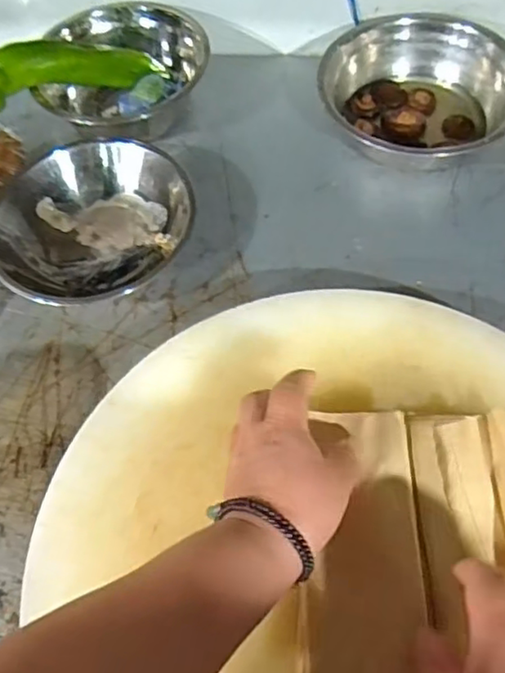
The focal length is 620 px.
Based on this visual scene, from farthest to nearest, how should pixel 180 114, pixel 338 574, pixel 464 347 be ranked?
pixel 180 114 > pixel 464 347 > pixel 338 574

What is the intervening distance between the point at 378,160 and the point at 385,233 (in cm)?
8.8

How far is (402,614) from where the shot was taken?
36.7 centimetres

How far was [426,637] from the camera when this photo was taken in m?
0.327

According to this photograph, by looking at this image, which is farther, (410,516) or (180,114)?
(180,114)

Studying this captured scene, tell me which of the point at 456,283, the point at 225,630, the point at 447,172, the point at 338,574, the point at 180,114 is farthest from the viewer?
the point at 180,114

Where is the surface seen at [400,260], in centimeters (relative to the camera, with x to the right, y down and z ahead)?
(13.9, -7.1, 58.2)

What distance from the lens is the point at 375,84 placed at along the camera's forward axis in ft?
2.208

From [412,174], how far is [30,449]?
442 mm

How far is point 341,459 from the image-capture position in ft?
1.255

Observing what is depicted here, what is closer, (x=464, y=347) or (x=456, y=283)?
(x=464, y=347)

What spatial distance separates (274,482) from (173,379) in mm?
159

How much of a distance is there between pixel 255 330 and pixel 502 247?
25.5 cm

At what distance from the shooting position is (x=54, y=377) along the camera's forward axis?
21.27 inches

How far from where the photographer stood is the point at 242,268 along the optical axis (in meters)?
0.582

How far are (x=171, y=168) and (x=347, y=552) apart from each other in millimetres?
363

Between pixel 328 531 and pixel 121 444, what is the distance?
0.581 feet

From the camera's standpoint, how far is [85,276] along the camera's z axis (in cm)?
58.4

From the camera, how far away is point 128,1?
2.192 ft

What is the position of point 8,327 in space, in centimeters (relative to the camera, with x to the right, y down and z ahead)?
(-22.3, -0.8, 56.9)

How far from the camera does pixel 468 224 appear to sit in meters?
0.592

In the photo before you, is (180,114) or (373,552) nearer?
(373,552)

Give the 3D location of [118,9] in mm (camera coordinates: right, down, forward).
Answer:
(-144, -353, 675)
